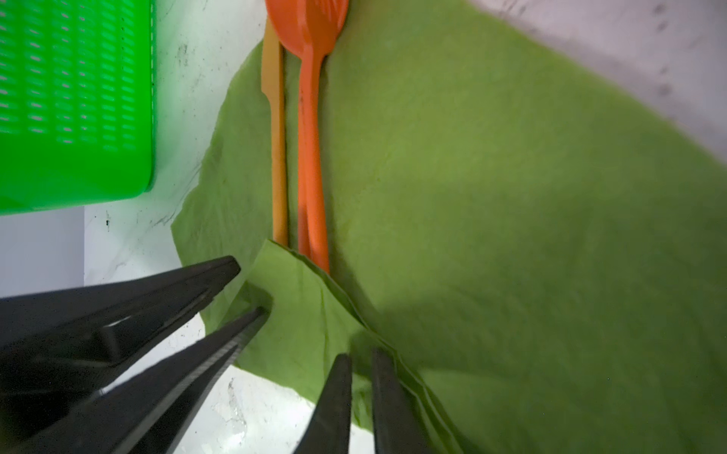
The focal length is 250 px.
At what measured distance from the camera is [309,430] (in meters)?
0.06

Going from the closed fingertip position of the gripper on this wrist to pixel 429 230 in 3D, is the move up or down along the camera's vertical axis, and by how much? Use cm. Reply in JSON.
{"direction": "up", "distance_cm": 4.7}

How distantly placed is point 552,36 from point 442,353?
0.09 m

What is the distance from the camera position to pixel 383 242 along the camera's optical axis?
0.09 meters

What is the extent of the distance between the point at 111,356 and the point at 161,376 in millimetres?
53

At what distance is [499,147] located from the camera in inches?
2.79

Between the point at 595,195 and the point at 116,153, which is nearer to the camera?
the point at 595,195

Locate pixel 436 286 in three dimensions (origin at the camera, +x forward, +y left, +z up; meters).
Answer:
(0.081, -0.025, -0.020)

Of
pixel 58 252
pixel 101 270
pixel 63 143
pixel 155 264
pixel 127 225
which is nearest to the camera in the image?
pixel 63 143

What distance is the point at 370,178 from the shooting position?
0.310 feet

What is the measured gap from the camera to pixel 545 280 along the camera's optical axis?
0.213 feet

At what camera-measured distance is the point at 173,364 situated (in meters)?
0.08

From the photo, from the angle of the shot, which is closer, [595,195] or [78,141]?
[595,195]

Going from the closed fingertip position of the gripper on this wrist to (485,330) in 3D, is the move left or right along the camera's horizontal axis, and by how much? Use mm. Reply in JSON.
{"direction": "right", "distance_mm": 37}

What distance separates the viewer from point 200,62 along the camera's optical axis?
0.592 feet

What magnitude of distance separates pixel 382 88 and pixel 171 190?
0.21 metres

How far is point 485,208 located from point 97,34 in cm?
28.8

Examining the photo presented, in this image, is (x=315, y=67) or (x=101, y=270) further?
(x=101, y=270)

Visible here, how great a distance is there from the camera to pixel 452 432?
0.257ft

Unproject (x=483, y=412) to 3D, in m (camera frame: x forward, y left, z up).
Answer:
(0.074, -0.036, -0.052)

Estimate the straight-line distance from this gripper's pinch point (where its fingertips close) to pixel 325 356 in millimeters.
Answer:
15

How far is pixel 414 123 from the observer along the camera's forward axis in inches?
3.34

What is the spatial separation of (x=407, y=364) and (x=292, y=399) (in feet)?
0.24

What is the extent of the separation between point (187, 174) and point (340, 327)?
0.570 feet

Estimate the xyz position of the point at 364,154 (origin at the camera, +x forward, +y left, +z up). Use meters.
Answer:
(0.096, -0.002, 0.023)

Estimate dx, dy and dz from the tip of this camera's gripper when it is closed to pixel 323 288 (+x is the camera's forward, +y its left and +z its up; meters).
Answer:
(0.003, 0.013, 0.026)

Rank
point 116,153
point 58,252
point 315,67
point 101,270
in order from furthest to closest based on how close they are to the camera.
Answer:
point 58,252
point 101,270
point 116,153
point 315,67
